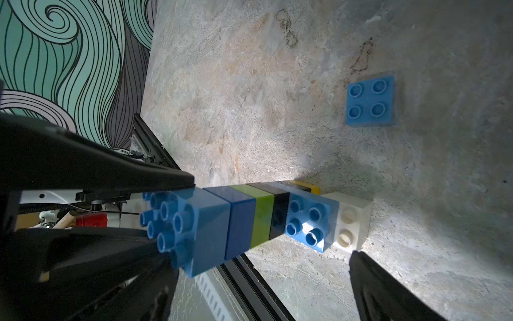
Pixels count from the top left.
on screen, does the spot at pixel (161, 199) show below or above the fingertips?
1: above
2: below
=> 1
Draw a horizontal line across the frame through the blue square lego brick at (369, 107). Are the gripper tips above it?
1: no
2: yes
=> 1
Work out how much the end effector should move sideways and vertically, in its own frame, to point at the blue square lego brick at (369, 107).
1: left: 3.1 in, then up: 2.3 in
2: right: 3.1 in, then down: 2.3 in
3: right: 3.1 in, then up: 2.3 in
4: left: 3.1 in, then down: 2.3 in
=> 3
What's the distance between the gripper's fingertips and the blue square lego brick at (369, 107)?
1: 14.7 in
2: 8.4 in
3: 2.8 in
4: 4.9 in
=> 4
